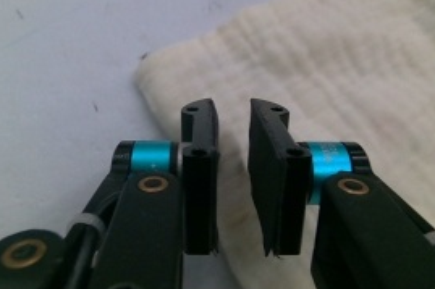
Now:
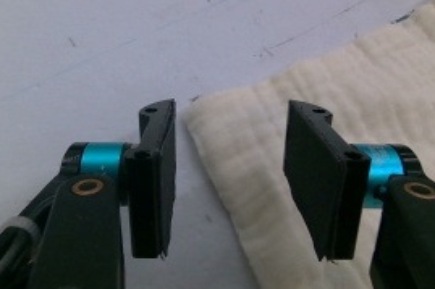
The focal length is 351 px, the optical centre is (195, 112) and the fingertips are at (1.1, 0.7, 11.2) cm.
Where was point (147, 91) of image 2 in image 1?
[97, 54]
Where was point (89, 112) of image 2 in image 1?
[40, 79]
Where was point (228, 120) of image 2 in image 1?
[176, 72]
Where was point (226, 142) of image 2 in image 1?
[175, 94]
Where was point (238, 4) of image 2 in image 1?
out of view
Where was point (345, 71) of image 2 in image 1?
[292, 13]
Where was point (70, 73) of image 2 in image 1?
[19, 44]
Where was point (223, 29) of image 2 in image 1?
out of view
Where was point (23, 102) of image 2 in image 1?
out of view
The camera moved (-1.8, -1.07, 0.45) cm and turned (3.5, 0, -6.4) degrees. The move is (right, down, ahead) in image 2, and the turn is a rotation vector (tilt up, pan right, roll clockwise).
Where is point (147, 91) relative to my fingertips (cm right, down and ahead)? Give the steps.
Match in image 1: (97, 54)
Lens distortion: small
Corrected for the turn = (97, 54) rotated by (-3.5, 0, 6.4) degrees = (104, 65)
Parallax in x = 104 - 147 = -43 px
Pixels from centre = 104 - 195 = -91 px
Depth = (focal length · move right - pixels from centre · move ahead) / parallax = (351 · (-1.8) - (-91) · 0.45) / (-43) = (-631.8 - (-40.95)) / (-43) = -590.85 / (-43) = 13.7 cm
Right of the camera = (x - centre x) · depth / focal length = (147 - 195) · 13.7 / 351 = -1.9 cm
Down from the camera = (y - centre y) · depth / focal length = (91 - 112) · 13.7 / 351 = -0.8 cm
Offset = (right, down, depth) - fingertips = (-1.9, -0.8, 13.7) - (1.1, 0.7, 11.2) = (-3.0, -1.5, 2.5) cm
Would closing now pinch that exact spot? no
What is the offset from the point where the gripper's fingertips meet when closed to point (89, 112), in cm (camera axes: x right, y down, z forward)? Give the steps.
Match in image 1: (40, 79)
Lens distortion: small
Corrected for the turn = (40, 79) rotated by (-3.5, 0, 6.4) degrees = (44, 84)
Parallax in x = 44 - 89 = -45 px
Pixels from centre = 44 - 195 = -151 px
Depth = (focal length · move right - pixels from centre · move ahead) / parallax = (351 · (-1.8) - (-151) · 0.45) / (-45) = (-631.8 - (-67.95)) / (-45) = -563.85 / (-45) = 12.5 cm
Right of the camera = (x - centre x) · depth / focal length = (89 - 195) · 12.5 / 351 = -3.8 cm
Down from the camera = (y - centre y) · depth / focal length = (112 - 112) · 12.5 / 351 = 0.0 cm
Offset = (right, down, depth) - fingertips = (-3.8, 0.0, 12.5) - (1.1, 0.7, 11.2) = (-4.9, -0.7, 1.3) cm
Would closing now pinch that exact spot? maybe
